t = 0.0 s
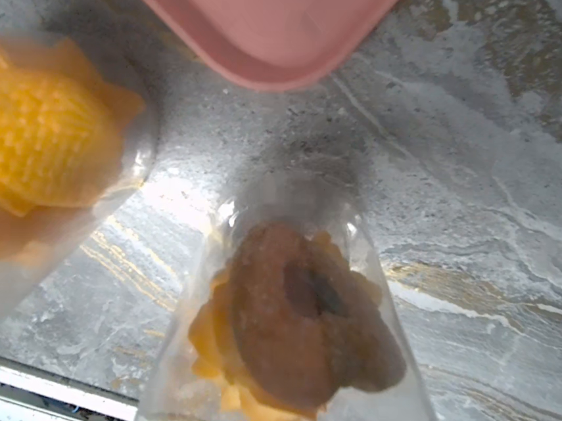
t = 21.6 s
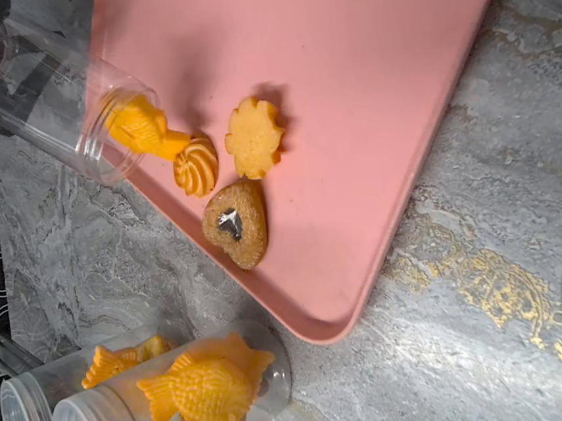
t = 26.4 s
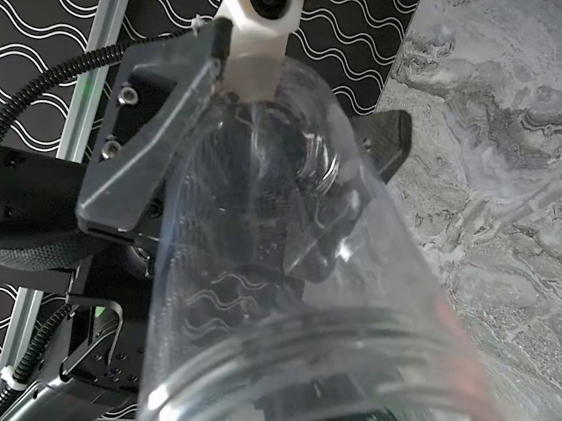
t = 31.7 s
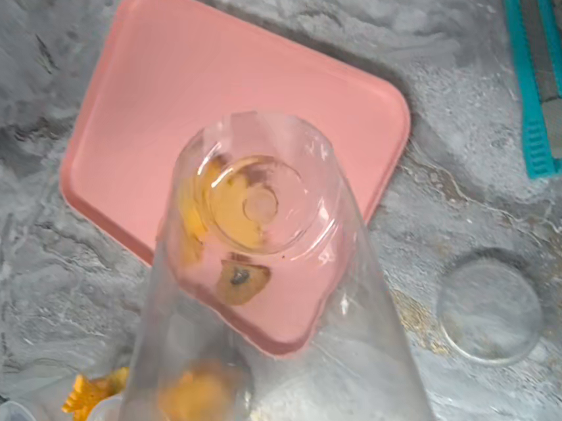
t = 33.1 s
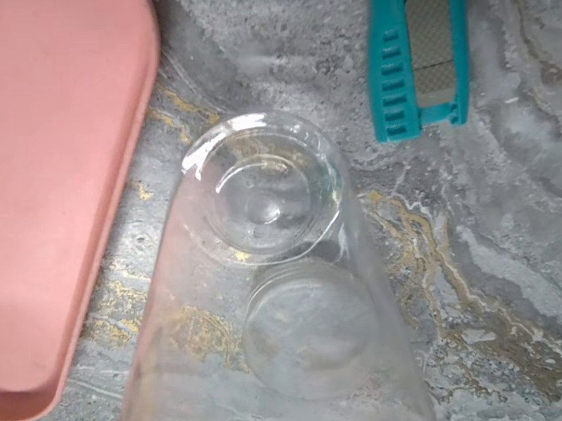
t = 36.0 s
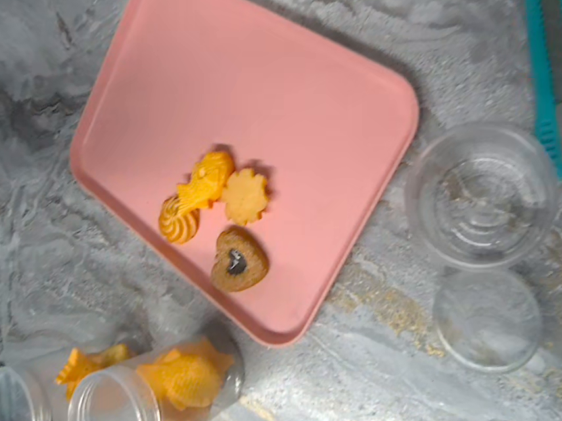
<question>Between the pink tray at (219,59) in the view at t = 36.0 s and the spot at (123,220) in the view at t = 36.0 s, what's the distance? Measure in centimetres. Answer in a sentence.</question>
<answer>The distance is about 16.7 cm.</answer>
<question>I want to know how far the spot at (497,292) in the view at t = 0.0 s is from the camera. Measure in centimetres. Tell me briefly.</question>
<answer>Around 18.8 cm.</answer>
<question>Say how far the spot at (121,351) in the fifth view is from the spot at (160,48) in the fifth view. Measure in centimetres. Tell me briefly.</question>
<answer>About 13.8 cm apart.</answer>
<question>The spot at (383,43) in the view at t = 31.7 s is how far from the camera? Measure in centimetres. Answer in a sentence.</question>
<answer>The spot at (383,43) in the view at t = 31.7 s sits about 34.0 cm away.</answer>
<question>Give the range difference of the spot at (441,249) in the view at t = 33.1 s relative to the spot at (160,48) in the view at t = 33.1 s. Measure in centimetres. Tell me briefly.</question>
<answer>By about 3.1 cm.</answer>
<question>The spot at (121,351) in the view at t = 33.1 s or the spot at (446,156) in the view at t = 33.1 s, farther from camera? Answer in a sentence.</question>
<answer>The spot at (121,351) in the view at t = 33.1 s is the more distant one.</answer>
